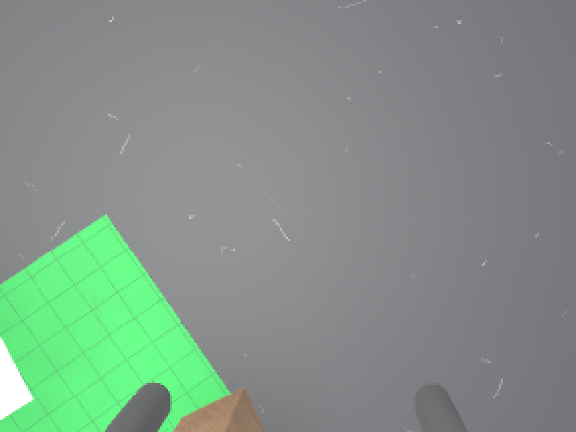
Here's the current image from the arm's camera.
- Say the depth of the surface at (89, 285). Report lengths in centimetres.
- 21.3 cm.
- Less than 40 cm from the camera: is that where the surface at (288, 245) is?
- Yes.
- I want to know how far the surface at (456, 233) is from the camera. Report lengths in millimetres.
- 206 mm.
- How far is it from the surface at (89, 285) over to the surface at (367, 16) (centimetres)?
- 17.3 cm.
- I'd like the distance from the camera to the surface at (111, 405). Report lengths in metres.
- 0.211 m.
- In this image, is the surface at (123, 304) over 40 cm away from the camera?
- No.
